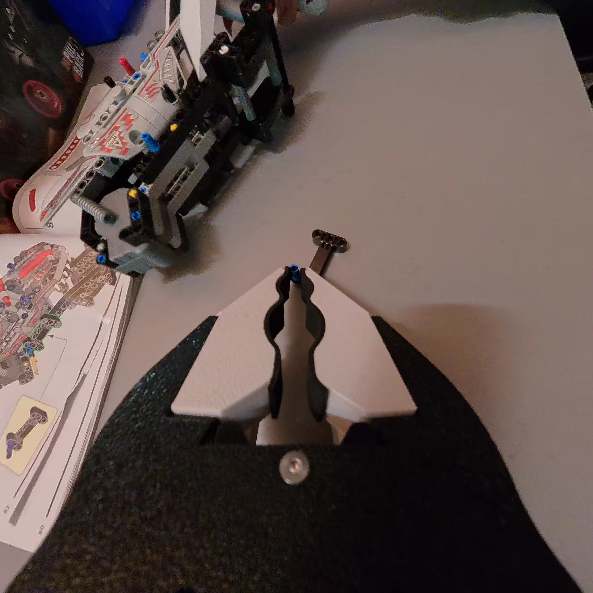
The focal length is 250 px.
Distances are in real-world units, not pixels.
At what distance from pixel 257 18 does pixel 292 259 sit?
137 mm

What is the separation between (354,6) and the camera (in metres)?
0.24

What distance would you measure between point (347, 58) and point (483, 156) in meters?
0.15

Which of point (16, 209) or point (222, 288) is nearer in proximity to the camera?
point (222, 288)

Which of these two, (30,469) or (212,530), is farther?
(30,469)

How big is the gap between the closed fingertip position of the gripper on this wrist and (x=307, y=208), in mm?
55

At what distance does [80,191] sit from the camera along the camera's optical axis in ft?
0.47

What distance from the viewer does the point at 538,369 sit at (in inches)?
4.94

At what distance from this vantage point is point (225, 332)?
89mm

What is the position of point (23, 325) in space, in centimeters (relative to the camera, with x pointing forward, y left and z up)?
(18.1, 19.8, -2.1)

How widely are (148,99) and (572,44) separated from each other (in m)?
0.32

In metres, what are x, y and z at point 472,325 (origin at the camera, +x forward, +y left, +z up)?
(0.137, -0.097, -0.016)

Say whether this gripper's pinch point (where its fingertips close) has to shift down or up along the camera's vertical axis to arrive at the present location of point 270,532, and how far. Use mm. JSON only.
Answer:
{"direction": "down", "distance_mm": 54}

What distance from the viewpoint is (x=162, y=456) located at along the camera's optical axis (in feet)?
0.18

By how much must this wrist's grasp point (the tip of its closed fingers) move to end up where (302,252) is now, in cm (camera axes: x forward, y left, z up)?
(1.6, -0.4, 1.6)

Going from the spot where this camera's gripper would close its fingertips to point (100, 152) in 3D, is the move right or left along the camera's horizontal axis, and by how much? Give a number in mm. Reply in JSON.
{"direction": "left", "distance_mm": 110}

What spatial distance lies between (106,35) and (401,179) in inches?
15.09

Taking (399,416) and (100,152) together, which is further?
(100,152)

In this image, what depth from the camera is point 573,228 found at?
143mm

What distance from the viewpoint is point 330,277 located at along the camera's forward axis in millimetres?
161

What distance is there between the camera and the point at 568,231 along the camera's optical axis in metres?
0.14

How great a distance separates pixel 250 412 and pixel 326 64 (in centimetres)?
28.3

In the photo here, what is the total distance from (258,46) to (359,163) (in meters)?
0.09

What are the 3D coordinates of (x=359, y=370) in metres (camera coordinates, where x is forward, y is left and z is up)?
(0.075, -0.019, -0.022)

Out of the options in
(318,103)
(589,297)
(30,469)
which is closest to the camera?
(589,297)

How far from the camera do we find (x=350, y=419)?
66 millimetres

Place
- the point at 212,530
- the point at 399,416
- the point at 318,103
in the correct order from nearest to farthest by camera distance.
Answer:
the point at 212,530 < the point at 399,416 < the point at 318,103
